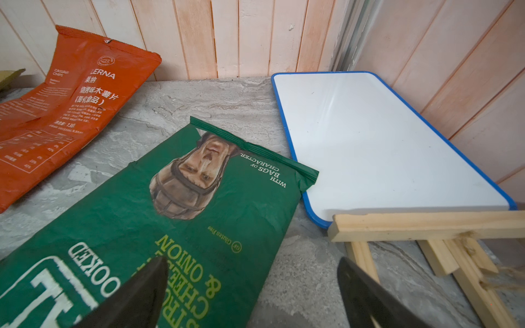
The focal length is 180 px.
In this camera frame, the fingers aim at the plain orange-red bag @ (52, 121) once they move up.
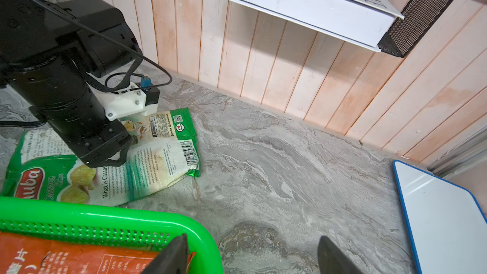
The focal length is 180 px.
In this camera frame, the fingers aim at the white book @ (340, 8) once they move up.
